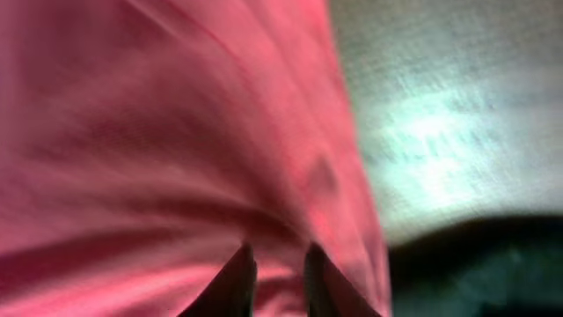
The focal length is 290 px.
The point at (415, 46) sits 6 centimetres from the camera.
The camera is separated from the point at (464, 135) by 8 centimetres.
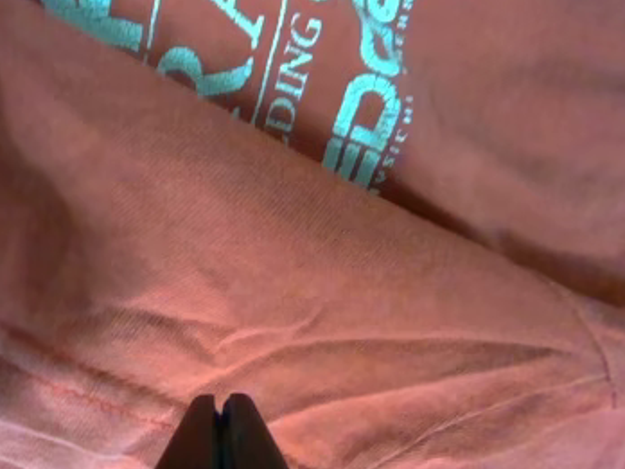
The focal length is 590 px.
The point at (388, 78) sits 16 centimetres from the camera.
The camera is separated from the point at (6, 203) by 12 centimetres.
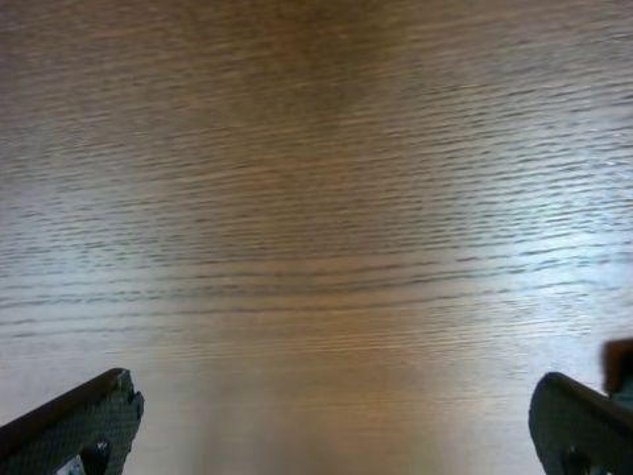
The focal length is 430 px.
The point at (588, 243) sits 15 centimetres from the camera.
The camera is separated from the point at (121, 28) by 12 centimetres.
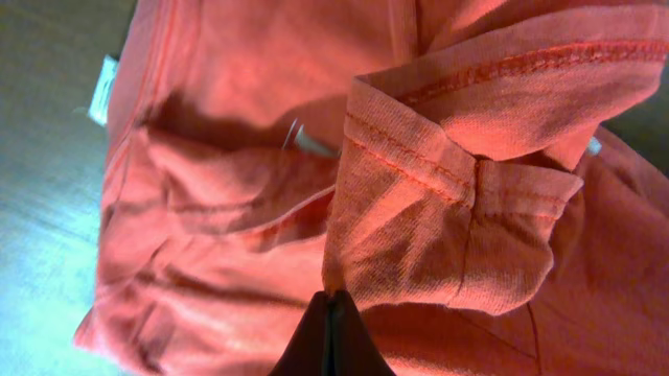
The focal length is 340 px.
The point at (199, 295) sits 19 centimetres from the camera.
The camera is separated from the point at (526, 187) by 12 centimetres.
